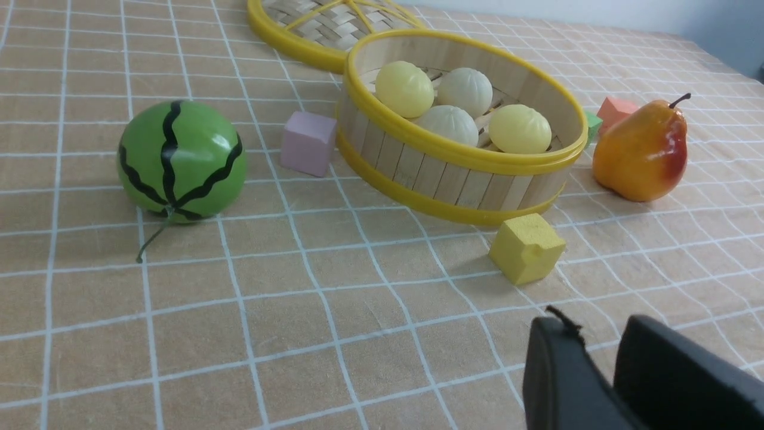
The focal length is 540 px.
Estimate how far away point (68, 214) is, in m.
0.34
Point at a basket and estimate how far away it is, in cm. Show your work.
Position in the image: (473, 186)
Opposite edges: (342, 90), (571, 167)
Span in the image = √((571 - 342)² + (167 - 90)²) = 242 px
Real span ≈ 19.6 cm
Depth = focal length · real span / span in the image = 540 · 19.6 / 242 = 43.7 cm
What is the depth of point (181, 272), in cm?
32.8
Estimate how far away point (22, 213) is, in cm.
33.2
